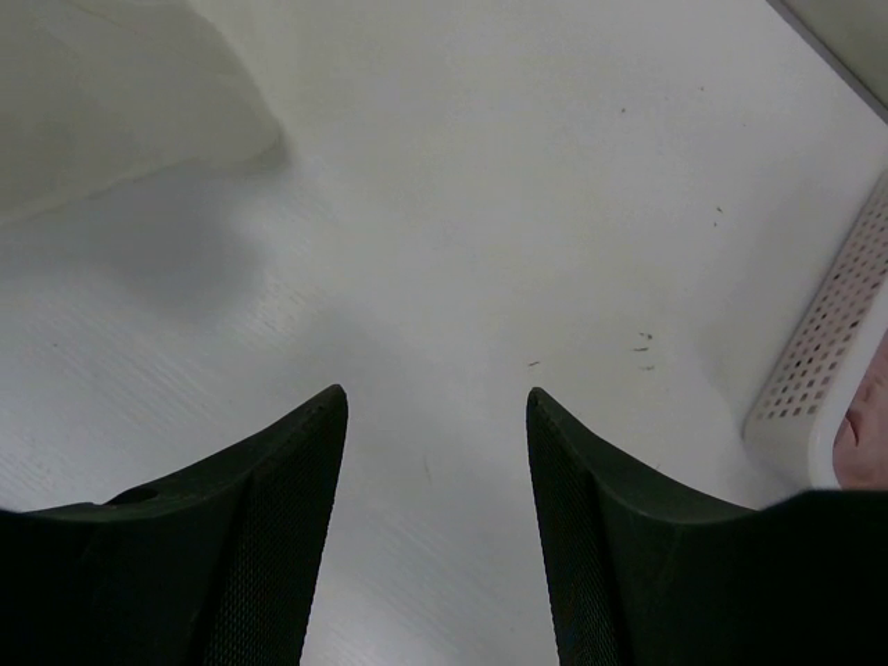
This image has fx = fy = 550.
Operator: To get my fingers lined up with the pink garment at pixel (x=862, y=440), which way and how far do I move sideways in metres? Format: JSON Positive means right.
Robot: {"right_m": 0.245}
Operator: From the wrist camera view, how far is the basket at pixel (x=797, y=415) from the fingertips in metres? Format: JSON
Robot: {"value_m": 0.287}
